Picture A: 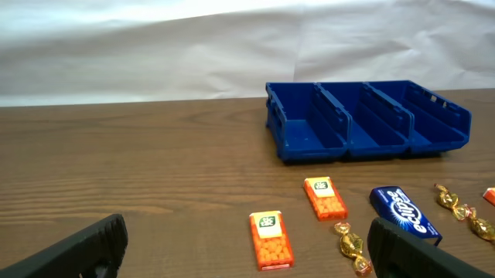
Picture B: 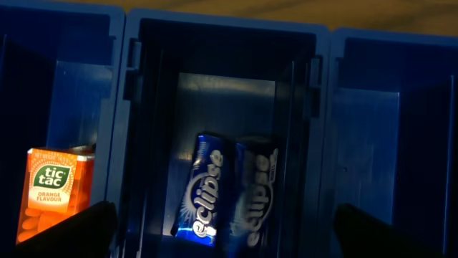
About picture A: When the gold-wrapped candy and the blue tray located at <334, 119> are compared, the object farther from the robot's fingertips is the blue tray.
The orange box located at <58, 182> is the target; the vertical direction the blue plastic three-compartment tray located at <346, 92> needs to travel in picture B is down.
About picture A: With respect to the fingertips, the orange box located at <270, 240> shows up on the right side of the frame.
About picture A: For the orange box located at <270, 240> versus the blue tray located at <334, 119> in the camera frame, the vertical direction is down.
